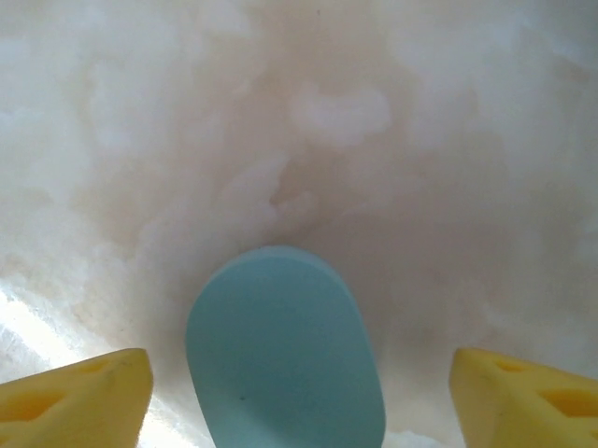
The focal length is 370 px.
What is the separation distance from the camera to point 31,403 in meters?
0.071

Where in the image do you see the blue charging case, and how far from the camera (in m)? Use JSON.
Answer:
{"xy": [285, 355], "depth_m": 0.080}

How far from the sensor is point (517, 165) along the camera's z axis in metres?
0.102

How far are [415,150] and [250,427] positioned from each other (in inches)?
3.21

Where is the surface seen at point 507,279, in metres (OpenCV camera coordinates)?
(0.060, 0.015, 0.105)

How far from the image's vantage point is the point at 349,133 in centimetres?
10.1

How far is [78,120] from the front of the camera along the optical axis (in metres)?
0.099

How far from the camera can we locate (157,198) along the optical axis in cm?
10.1

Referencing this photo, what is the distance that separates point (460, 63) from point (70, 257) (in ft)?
0.395

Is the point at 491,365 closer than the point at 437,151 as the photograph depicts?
Yes

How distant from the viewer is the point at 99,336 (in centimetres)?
10.4

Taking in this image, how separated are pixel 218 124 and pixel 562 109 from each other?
9.5 cm

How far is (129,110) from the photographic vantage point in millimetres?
99

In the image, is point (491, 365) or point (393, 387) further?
point (393, 387)

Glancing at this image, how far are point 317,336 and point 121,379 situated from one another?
44 millimetres

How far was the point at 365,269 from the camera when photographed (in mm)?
104

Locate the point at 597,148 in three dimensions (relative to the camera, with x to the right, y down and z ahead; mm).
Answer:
(84, -22, 103)

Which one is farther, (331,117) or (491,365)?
(331,117)
